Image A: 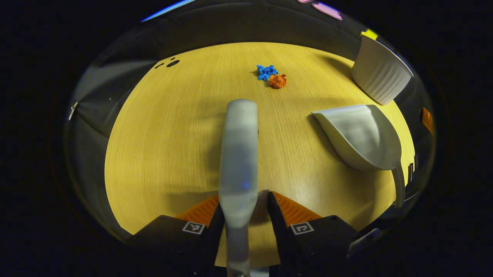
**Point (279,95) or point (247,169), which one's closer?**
point (247,169)

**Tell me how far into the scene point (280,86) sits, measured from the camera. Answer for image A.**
approx. 209 millimetres

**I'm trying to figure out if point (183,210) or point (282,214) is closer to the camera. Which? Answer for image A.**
point (282,214)

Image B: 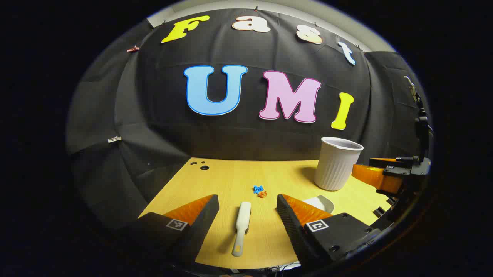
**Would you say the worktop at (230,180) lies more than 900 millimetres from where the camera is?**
no

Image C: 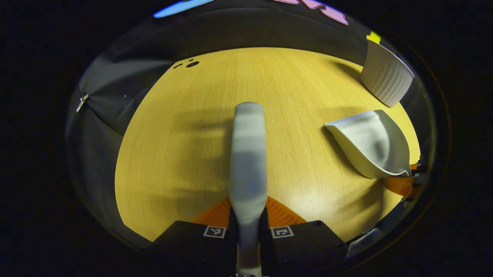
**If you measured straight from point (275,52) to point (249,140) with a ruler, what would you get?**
approx. 455 millimetres

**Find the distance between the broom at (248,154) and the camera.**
approx. 116 millimetres

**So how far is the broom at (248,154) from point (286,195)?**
approx. 89 millimetres

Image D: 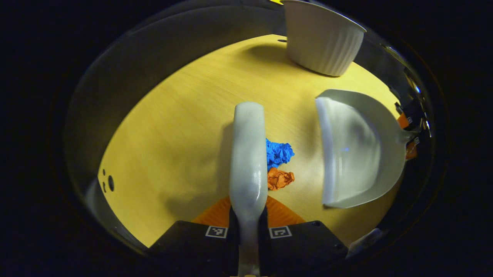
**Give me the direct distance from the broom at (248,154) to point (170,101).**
approx. 217 millimetres

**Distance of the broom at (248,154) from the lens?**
approx. 118 millimetres

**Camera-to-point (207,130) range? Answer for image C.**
approx. 201 millimetres

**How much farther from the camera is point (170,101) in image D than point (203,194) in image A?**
67 millimetres

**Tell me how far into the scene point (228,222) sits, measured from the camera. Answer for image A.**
approx. 94 millimetres

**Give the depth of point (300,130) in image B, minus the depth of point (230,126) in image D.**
484 millimetres

